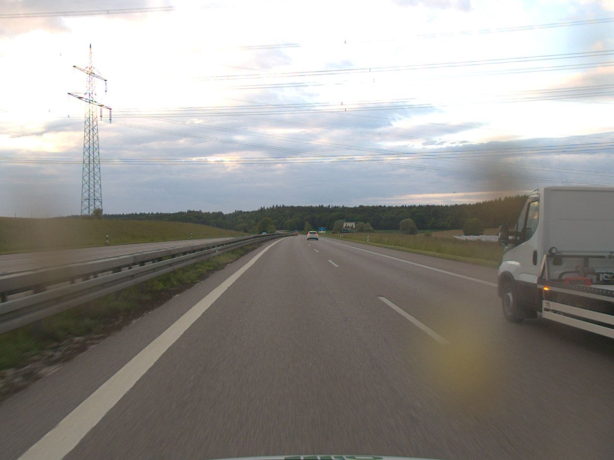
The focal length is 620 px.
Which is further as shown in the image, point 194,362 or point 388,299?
point 388,299

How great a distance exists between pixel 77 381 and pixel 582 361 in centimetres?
566

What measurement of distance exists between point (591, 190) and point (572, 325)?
6.40ft

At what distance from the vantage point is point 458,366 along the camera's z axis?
698 cm

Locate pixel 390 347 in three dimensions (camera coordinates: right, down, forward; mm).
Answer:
(1089, 1464, 8137)

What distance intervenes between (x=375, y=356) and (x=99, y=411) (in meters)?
3.55

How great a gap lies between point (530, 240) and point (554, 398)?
4052 millimetres

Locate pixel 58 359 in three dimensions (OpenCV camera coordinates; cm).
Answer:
(-285, 142, 709)

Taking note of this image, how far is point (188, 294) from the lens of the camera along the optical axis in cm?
1430

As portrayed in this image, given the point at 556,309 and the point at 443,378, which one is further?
the point at 556,309

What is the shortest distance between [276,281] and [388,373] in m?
11.6

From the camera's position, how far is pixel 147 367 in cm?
676

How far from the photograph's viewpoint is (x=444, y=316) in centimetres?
1110

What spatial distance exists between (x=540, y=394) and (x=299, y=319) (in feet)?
17.5

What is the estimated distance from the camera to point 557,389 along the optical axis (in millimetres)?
6048

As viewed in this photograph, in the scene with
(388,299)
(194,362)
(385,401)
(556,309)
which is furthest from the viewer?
(388,299)

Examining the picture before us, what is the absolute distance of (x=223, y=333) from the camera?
358 inches

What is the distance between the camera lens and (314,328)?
9.50m

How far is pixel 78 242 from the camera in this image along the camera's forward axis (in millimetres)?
59366

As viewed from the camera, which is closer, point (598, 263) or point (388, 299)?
point (598, 263)

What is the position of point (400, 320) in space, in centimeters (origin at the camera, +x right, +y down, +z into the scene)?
(158, 146, 1045)

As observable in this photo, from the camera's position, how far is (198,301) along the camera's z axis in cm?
1297

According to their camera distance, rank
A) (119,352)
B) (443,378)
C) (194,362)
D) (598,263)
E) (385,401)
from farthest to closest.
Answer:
(598,263) > (119,352) > (194,362) > (443,378) > (385,401)
